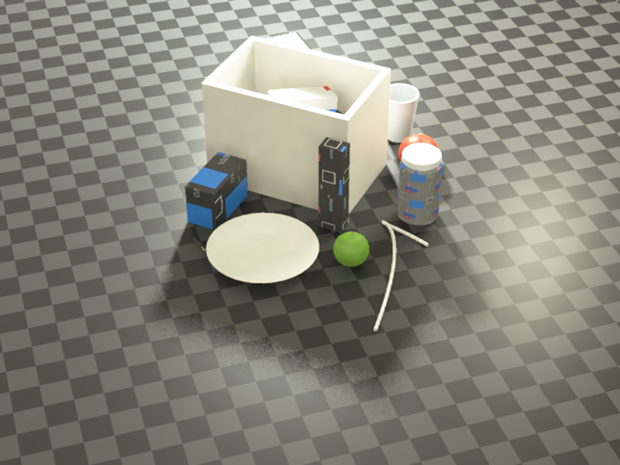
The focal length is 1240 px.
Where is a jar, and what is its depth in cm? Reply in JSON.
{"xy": [419, 184], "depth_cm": 226.8}
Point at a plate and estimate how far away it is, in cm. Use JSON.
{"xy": [262, 247], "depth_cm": 227.6}
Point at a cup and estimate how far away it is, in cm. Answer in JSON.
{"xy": [401, 111], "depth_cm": 250.1}
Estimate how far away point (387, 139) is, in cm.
256.7
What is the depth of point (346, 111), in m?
2.449
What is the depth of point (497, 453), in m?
1.883
